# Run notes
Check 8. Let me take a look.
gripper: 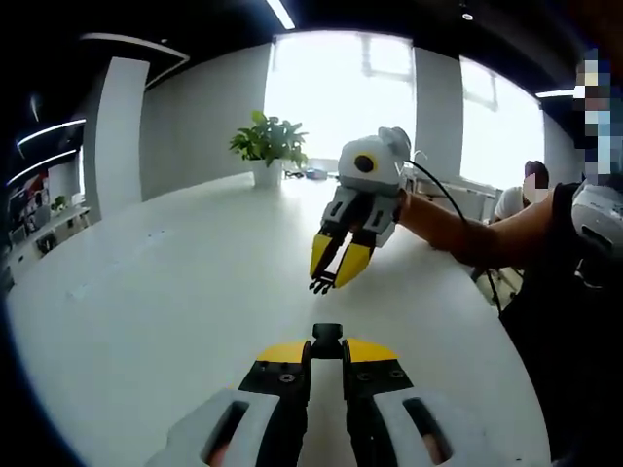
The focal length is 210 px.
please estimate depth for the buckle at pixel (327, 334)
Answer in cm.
approximately 12.8 centimeters
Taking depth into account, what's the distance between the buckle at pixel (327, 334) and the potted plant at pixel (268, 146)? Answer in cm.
approximately 83.0 centimeters
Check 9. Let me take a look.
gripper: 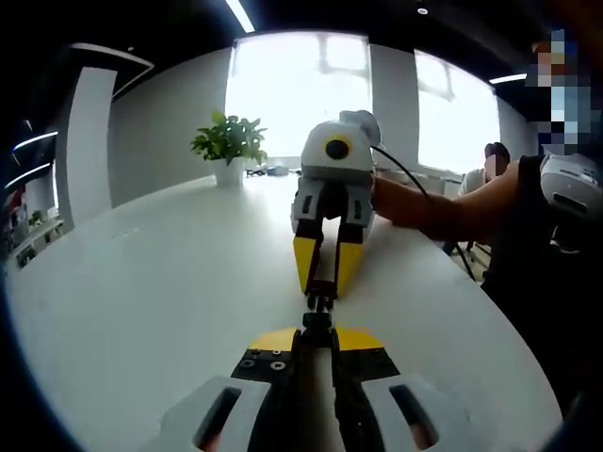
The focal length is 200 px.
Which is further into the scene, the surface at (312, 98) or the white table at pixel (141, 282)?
the surface at (312, 98)
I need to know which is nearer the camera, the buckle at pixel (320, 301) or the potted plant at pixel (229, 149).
the buckle
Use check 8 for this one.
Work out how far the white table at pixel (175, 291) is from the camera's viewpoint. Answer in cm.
approximately 20.0 centimeters
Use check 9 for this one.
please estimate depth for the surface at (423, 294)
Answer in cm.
approximately 16.8 centimeters
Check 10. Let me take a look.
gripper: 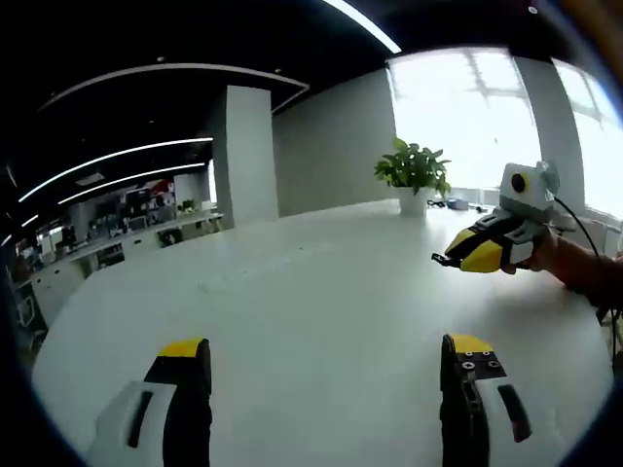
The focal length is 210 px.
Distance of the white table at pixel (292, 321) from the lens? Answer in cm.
approximately 22.3 centimeters
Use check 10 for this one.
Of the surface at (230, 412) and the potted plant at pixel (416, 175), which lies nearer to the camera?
the surface at (230, 412)
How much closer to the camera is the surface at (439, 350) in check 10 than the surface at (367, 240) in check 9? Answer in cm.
13.6 centimeters
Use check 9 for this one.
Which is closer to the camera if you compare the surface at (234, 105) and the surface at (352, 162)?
the surface at (352, 162)
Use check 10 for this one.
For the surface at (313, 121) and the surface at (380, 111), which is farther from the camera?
the surface at (313, 121)
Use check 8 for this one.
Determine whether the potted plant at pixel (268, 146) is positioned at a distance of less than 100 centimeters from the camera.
yep
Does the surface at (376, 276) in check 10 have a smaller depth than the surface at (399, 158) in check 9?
yep
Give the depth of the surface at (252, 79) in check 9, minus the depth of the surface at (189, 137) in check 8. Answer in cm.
-29.1 centimeters
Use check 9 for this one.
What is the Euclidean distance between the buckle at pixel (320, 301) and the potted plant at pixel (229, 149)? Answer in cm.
approximately 78.6 centimeters
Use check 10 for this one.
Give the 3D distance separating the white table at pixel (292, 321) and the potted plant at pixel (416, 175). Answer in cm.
approximately 79.2 centimeters
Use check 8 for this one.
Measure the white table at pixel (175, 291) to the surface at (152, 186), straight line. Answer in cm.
approximately 352.8 centimeters
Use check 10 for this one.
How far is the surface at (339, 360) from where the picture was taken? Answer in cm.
approximately 16.1 centimeters
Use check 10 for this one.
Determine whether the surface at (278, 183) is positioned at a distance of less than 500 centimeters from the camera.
yep
